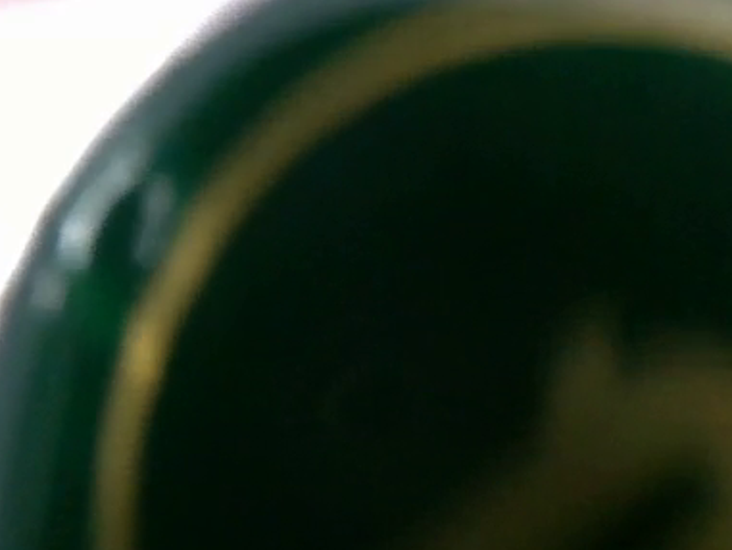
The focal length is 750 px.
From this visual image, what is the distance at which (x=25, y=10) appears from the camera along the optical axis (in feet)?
1.317

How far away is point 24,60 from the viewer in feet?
1.293

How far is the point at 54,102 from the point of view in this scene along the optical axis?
389mm

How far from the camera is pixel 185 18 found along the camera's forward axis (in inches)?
15.91
